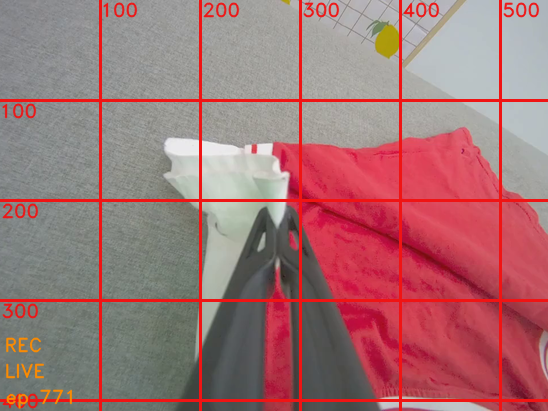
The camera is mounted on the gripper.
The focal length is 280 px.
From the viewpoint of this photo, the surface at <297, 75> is 10.4 inches away.
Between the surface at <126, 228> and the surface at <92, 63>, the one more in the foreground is the surface at <126, 228>.
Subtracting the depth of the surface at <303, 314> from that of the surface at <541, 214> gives 10.8 inches.
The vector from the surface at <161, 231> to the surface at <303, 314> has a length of 4.6 inches.
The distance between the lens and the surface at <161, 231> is 6.3 inches.
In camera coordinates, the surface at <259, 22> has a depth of 11.2 inches.
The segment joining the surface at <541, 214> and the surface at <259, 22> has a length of 16.0 inches.
